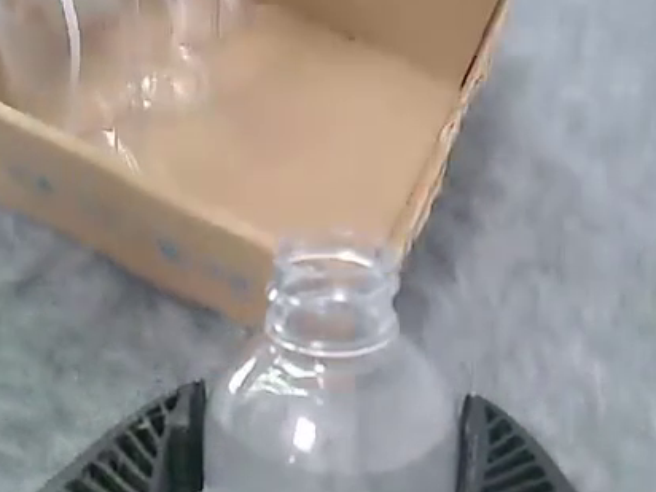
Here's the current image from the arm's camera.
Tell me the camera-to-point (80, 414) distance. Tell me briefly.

Somewhere near 21.8 cm.

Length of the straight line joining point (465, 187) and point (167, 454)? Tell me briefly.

I'd say 21.3 cm.

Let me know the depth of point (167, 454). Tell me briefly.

It's 11.2 cm away.

